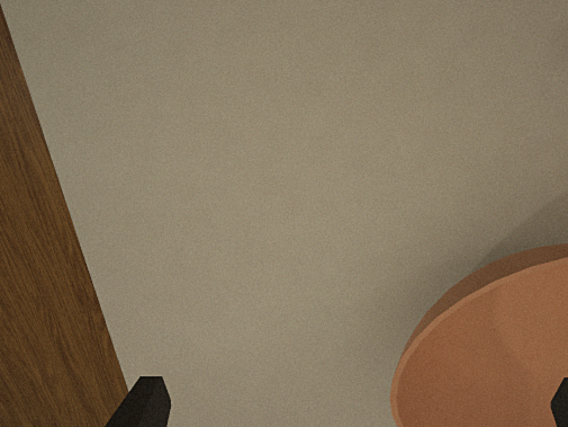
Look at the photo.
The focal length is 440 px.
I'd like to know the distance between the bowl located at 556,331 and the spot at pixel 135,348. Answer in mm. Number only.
236

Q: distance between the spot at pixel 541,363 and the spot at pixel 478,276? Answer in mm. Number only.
115

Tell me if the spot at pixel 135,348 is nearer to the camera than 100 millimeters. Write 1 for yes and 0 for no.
0

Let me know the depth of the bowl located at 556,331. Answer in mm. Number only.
234

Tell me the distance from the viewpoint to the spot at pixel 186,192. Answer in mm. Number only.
203

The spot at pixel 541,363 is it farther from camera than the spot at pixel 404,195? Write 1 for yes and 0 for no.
1

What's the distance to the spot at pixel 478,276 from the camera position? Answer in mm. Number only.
178

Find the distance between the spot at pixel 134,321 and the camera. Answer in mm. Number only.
250

